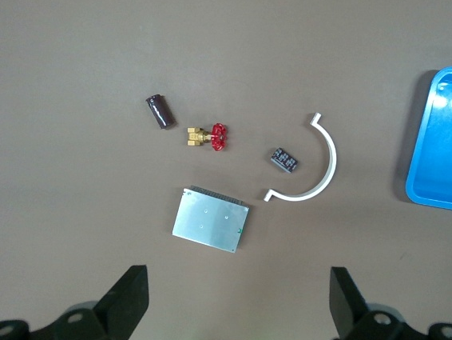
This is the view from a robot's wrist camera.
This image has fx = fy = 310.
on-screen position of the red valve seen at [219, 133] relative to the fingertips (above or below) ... above
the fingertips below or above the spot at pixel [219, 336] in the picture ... above
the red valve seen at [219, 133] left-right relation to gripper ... left
